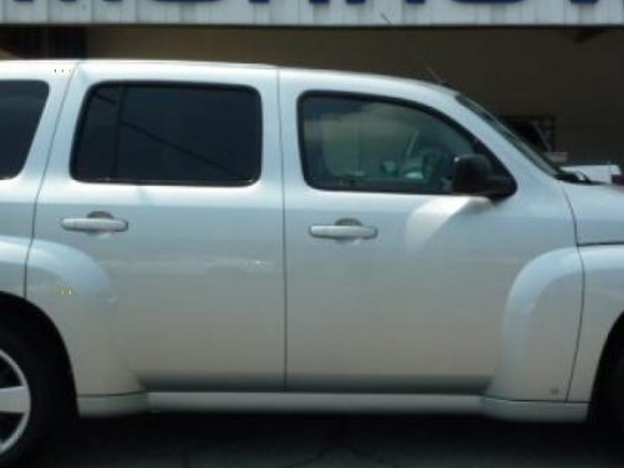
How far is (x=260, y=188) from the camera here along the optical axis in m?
4.59

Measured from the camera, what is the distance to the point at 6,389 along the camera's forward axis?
15.1ft

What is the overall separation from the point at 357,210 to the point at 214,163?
68 centimetres

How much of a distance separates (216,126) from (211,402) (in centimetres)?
123

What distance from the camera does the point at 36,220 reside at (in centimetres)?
456

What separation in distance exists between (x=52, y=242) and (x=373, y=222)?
4.53ft

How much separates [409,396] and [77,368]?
1.45 metres

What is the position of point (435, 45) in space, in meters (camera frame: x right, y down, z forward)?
(2.14, -3.26, 18.06)

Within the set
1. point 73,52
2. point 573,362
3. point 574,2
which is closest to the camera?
point 573,362

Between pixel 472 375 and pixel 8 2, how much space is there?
823 centimetres

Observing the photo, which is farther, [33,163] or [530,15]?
[530,15]

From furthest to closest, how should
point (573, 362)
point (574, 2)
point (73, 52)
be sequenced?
point (73, 52), point (574, 2), point (573, 362)

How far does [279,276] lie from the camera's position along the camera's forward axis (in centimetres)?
451

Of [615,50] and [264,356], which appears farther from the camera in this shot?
[615,50]

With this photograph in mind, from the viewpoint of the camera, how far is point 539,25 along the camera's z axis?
11.3 metres

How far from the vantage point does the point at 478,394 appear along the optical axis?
461 cm

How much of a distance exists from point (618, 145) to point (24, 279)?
1532 cm

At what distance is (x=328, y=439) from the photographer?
208 inches

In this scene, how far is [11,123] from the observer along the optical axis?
15.6 ft

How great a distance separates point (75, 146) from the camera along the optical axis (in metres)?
4.70

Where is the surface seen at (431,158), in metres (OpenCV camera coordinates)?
(0.54, -0.34, 4.70)

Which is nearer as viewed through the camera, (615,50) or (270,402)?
(270,402)

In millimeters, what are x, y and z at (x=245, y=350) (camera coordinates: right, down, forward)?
(-286, 504, 4573)
